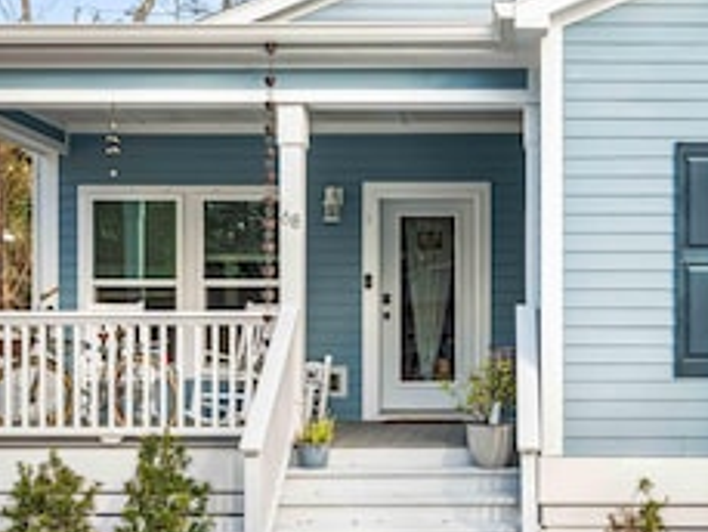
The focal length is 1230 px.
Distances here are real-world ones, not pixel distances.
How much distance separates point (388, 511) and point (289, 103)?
252 cm

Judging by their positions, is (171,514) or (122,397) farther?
(122,397)

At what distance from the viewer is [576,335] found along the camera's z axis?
22.6 ft

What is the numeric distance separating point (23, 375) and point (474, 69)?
129 inches

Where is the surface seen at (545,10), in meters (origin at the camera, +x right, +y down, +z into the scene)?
(1.06, -1.42, 6.72)

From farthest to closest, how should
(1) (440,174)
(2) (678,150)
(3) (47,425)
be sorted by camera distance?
1. (1) (440,174)
2. (3) (47,425)
3. (2) (678,150)

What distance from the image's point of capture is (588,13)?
6.82 metres

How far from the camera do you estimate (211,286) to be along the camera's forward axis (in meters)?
10.4

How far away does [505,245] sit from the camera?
9905mm

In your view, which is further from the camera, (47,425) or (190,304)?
(190,304)

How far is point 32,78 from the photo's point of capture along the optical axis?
7817mm

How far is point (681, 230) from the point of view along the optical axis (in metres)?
6.77

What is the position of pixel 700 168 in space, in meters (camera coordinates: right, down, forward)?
(1.94, -0.54, 6.73)

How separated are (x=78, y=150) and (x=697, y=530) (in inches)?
235

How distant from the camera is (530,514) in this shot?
21.9ft

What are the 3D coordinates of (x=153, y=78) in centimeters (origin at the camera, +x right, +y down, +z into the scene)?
(-123, -117, 782)

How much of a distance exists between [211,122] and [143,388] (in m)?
2.79

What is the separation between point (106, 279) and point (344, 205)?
207 cm

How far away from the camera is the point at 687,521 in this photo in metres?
6.84

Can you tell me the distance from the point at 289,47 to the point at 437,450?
273 centimetres

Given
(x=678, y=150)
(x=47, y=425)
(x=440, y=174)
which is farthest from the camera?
(x=440, y=174)

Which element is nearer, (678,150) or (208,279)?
(678,150)

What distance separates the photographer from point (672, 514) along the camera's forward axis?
6.86 meters
